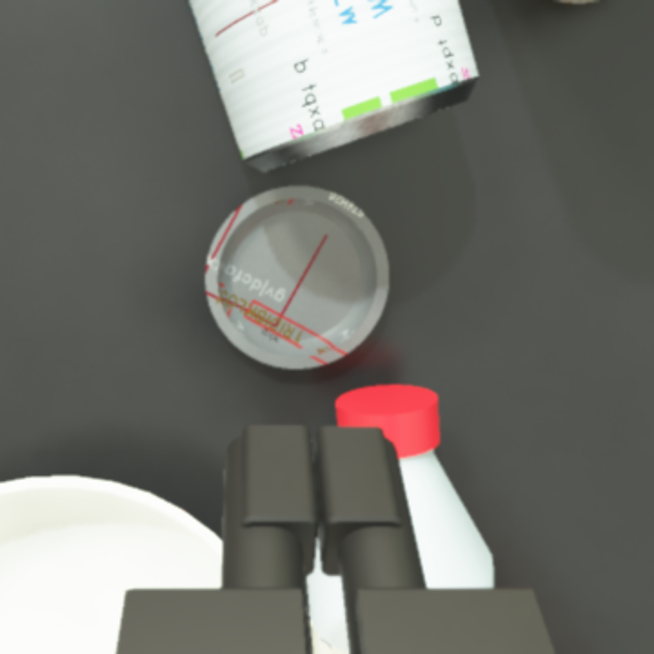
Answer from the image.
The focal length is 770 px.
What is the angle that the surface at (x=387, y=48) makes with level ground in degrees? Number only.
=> 11
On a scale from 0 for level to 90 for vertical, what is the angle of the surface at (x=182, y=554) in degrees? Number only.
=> 35
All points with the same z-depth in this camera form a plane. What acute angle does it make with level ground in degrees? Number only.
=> 12
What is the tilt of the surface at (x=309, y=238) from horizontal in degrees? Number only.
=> 0
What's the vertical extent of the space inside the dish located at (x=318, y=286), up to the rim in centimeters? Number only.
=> 0.7
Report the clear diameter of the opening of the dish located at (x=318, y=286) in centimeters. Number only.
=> 5.1
